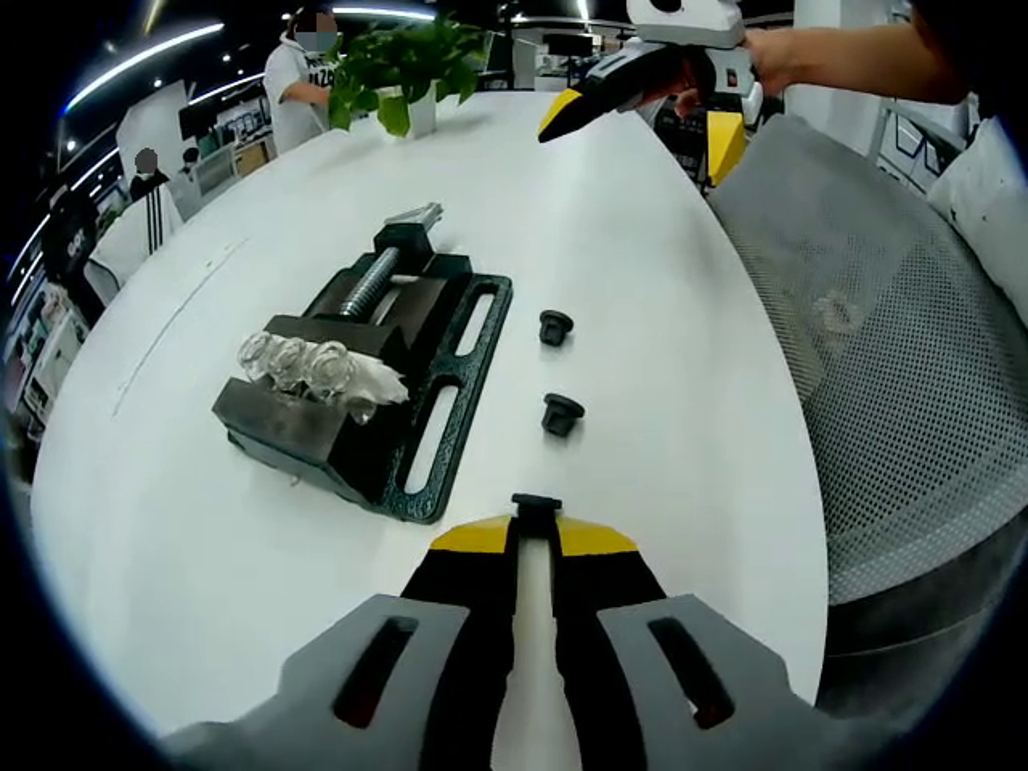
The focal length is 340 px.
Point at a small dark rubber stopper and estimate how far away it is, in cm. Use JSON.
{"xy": [562, 416], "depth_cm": 15.0}
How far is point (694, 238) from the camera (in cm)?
27.9
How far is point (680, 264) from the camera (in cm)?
24.8
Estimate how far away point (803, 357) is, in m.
0.186
